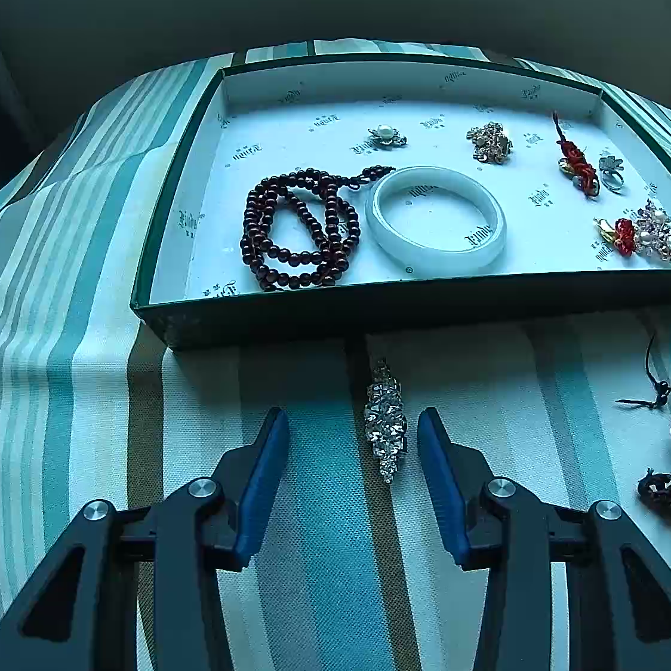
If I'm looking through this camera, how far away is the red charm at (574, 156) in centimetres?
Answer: It's roughly 19 cm from the lens.
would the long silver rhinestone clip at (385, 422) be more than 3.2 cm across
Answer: No.
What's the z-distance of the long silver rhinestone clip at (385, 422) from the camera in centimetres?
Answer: Its depth is about 12 cm.
